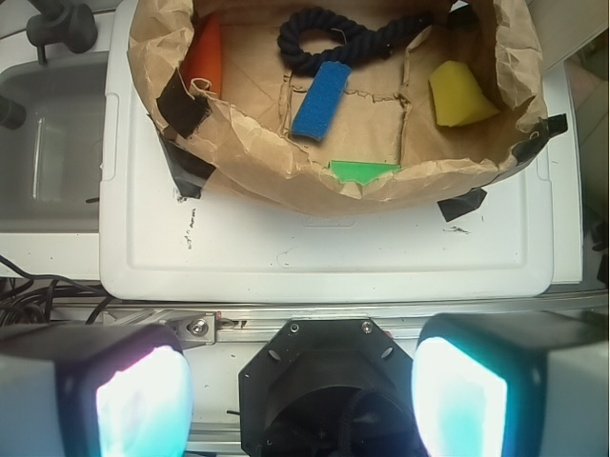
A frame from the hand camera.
If things can only be pushed leftward in the camera's view, which of the blue sponge at 318,109 or the yellow sponge at 460,102 should be pushed to widen the gap between them?
the blue sponge
From which side of the photo should a sideways-moving cover start so that the blue sponge at 318,109 stays visible longer than the yellow sponge at 460,102, right or left?
right
